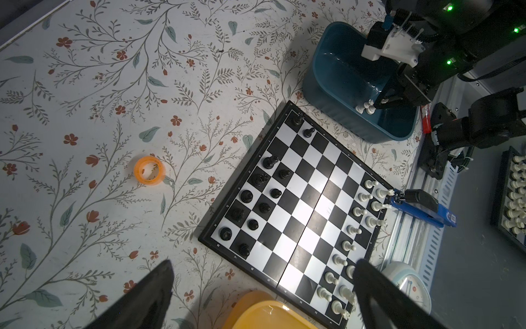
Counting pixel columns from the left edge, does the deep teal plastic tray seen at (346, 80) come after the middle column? yes
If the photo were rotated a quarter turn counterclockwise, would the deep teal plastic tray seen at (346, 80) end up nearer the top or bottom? top
